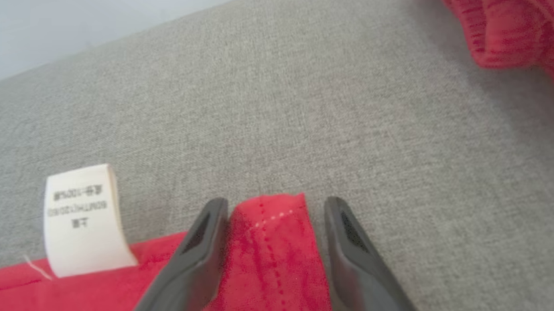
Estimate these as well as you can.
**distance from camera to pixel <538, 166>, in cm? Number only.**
9.3

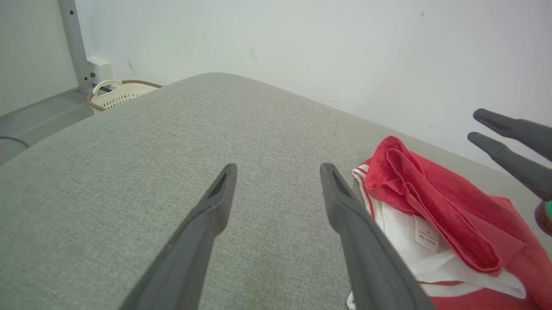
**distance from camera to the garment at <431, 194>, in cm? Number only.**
18.3

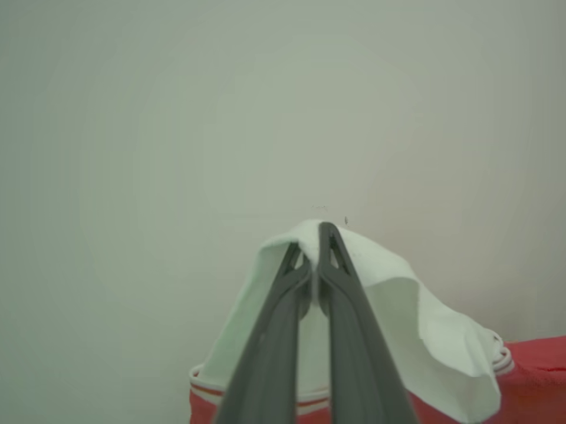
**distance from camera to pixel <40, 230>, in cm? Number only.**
31.5

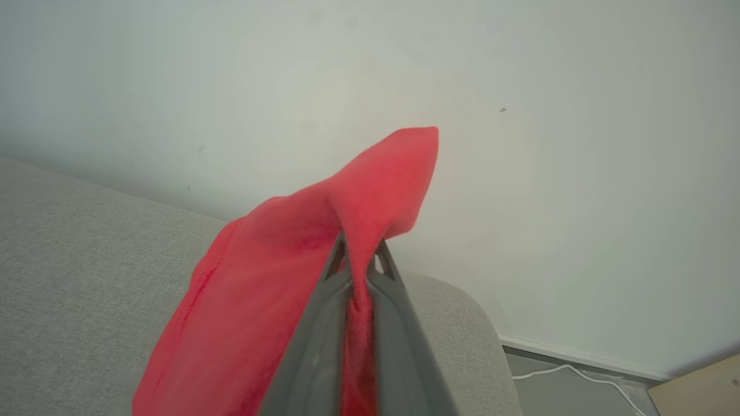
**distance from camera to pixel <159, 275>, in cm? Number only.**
20.7

